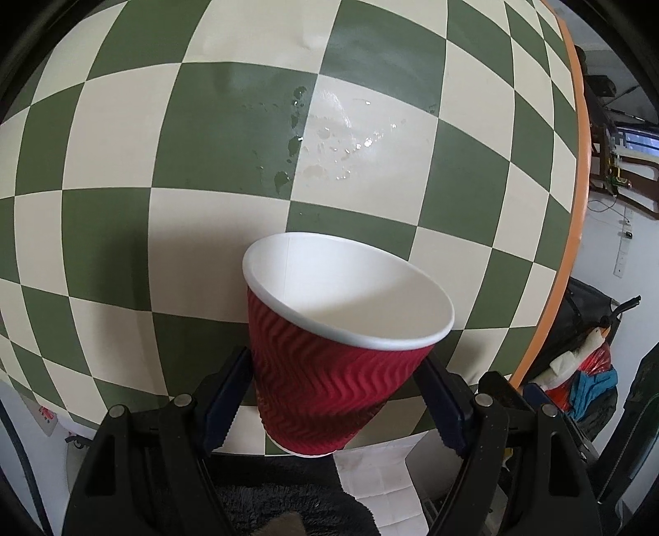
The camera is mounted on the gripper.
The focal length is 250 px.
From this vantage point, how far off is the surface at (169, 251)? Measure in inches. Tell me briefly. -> I'd say 4.8 inches.
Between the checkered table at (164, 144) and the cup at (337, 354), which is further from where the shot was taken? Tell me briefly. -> The checkered table lies farther out.
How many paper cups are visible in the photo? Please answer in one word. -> One
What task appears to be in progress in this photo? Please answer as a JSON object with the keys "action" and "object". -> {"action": "grasping or releasing", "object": "red paper cup"}
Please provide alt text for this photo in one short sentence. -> A red cup with a white interior is positioned between two dark gripper fingers above a green and cream checkered surface.
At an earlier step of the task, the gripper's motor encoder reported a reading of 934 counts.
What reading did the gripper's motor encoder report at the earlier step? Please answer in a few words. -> 934 counts
